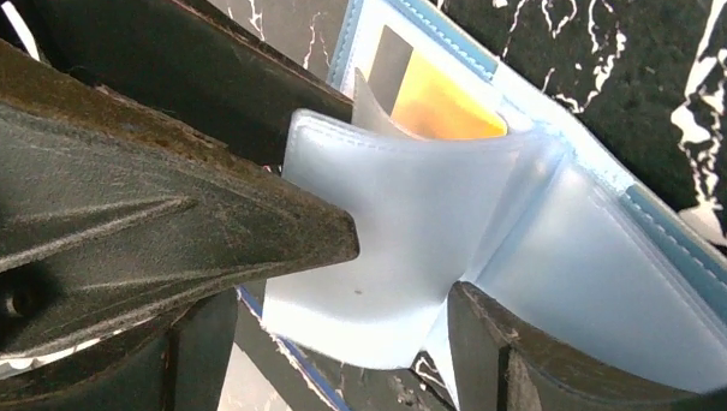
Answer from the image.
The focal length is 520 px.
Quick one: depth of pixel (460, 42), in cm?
13.7
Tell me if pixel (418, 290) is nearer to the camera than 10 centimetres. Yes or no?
no
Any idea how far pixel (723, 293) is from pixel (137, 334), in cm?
11.7
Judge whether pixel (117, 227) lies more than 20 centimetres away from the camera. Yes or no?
no
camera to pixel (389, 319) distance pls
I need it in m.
0.147
